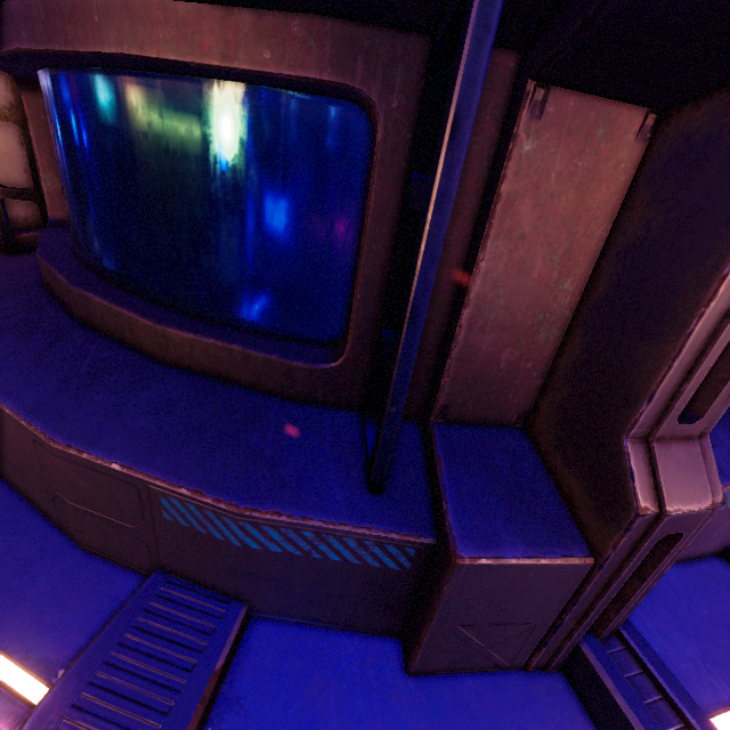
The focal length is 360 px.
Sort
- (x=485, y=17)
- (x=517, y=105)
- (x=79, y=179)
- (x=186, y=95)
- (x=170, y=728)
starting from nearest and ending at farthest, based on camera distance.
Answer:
(x=485, y=17) < (x=517, y=105) < (x=170, y=728) < (x=186, y=95) < (x=79, y=179)

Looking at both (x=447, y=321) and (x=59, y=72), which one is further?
(x=59, y=72)

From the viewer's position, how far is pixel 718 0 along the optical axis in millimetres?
713

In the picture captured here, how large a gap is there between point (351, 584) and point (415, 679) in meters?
0.49

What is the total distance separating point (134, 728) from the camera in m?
1.19

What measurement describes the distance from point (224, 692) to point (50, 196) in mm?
3729

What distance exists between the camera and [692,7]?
735mm

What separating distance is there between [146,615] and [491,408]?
5.43ft

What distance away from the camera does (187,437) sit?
153cm

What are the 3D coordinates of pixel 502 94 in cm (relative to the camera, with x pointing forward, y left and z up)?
(115, -43, 86)

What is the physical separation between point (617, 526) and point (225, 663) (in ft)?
5.00

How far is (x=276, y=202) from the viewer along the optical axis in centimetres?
156

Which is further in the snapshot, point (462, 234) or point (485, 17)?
point (462, 234)

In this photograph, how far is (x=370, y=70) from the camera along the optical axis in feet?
3.76

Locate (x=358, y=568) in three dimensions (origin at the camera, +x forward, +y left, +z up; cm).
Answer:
(143, 2, -80)

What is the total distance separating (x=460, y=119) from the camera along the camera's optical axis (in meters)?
0.87

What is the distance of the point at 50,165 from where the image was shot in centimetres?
293

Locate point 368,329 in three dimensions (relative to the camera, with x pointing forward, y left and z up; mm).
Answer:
(1539, -17, 152)

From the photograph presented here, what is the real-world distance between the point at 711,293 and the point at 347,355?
1188 mm

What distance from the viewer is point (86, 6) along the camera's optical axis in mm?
1294

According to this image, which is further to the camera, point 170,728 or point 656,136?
point 170,728

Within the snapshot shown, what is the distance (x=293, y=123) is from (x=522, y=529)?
1.75m

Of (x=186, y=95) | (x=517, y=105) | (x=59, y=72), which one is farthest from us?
(x=59, y=72)
